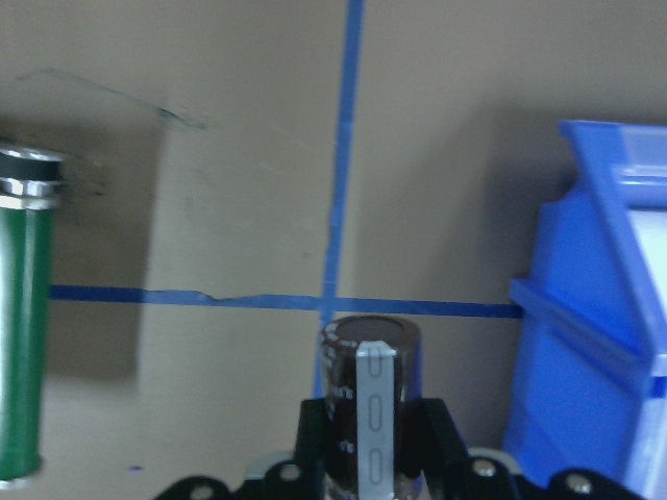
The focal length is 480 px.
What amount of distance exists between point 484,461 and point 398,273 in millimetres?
223

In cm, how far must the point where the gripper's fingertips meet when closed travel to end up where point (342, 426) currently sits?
2.6

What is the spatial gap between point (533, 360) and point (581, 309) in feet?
0.214

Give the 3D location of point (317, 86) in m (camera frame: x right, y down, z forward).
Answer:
(-0.014, -0.100, 0.300)

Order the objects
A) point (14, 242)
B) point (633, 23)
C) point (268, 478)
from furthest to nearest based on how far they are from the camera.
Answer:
point (633, 23), point (14, 242), point (268, 478)

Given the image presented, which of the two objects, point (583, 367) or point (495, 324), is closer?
point (583, 367)

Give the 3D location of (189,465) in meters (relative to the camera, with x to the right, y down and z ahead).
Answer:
(-0.109, 0.158, 0.348)

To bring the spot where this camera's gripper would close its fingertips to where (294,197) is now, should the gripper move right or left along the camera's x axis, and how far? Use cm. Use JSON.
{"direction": "left", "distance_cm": 4.0}

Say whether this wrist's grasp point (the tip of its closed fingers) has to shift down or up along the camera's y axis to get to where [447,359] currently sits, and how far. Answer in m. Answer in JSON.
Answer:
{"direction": "down", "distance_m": 0.022}

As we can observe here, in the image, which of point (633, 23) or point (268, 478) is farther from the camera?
point (633, 23)

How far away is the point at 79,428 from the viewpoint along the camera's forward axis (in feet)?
1.086

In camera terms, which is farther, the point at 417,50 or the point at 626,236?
the point at 417,50

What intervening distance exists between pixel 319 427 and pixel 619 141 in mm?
240

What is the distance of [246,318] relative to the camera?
32.7 cm

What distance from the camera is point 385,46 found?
0.298m

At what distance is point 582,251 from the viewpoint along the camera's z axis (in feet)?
0.963

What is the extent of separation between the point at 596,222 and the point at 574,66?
0.359ft

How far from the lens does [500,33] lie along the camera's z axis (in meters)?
0.304

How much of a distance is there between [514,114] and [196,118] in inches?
8.01

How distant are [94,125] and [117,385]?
0.172 m

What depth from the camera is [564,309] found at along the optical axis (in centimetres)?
29.5

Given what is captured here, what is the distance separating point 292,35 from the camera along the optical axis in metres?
0.292

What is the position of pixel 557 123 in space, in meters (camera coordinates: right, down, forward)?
(0.144, -0.082, 0.320)

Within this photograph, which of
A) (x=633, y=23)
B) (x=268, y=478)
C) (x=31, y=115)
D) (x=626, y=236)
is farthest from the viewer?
(x=633, y=23)

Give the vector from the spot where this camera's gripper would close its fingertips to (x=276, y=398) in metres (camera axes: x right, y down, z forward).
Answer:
(-0.056, 0.048, 0.184)

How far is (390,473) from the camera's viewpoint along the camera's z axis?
13.8 centimetres

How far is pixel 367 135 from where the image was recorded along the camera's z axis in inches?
12.18
